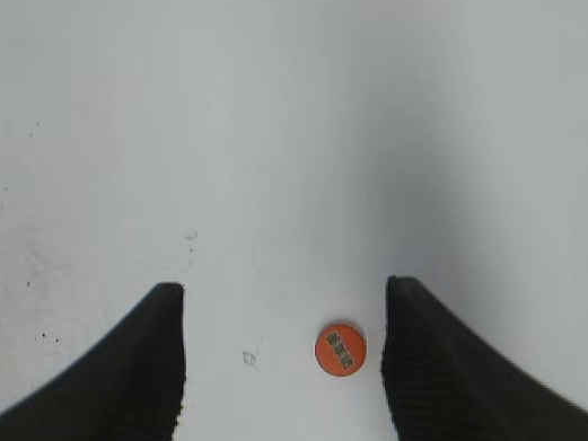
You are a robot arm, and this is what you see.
Compare the depth of the cap at x=340, y=347 and the surface at x=0, y=25. Which is farther? Return JSON.
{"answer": "surface at x=0, y=25"}
Is the surface at x=455, y=241 at less than 51cm from the camera? Return JSON.
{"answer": true}
In this photo, does the surface at x=166, y=297 lie less than 5cm from the point the shot was taken from? Return JSON.
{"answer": false}
I'd like the distance from the camera to the surface at x=560, y=231. Measure in cm. Return JSON.
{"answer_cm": 32.1}
Estimate the true distance between the surface at x=0, y=25 and the cap at x=340, y=347. Measure in cm. Return JSON.
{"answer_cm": 32.1}
I want to know how far the surface at x=203, y=225 is from the camera. Measure in cm. Return JSON.
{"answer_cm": 34.8}
At what distance from the camera does the surface at x=516, y=210 appear? Measure in cm. Return JSON.
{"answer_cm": 32.6}
Estimate how far from the lens the surface at x=59, y=12 is. Measure in cm. Return JSON.
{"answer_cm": 38.3}
